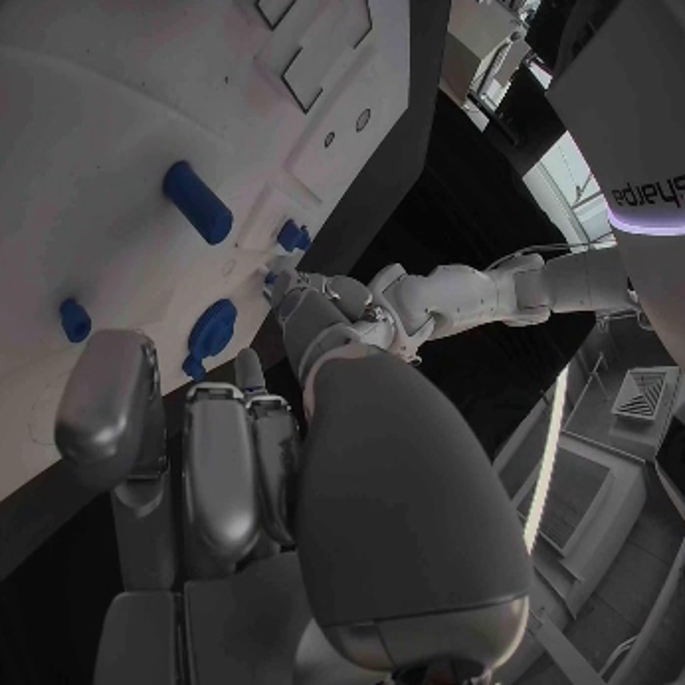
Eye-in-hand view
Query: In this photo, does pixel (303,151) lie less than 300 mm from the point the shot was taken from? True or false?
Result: True.
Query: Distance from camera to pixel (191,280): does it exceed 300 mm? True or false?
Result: False.
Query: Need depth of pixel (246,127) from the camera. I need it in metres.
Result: 0.143 m.
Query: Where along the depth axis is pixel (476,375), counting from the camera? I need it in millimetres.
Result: 1291 mm.
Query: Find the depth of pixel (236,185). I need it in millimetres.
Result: 170 mm.
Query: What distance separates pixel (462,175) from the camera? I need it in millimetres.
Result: 1243 mm.
